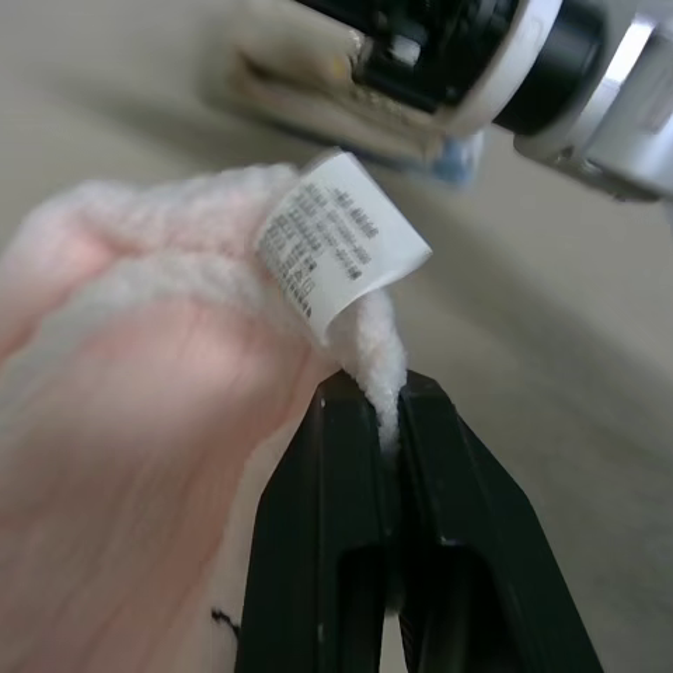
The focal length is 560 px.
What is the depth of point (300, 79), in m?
0.34
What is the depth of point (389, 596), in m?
0.07
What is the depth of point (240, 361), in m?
0.11
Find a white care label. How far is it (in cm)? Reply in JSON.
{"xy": [338, 243], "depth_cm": 8.9}
